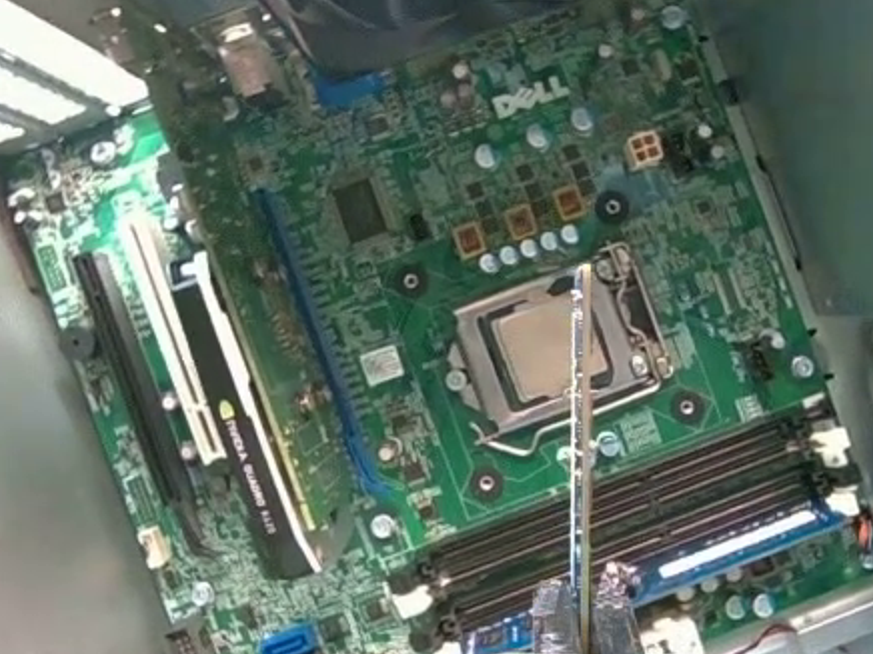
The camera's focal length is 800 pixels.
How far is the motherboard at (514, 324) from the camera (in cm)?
28.0
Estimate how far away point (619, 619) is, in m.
0.132
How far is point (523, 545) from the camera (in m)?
0.272
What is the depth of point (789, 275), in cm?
29.1
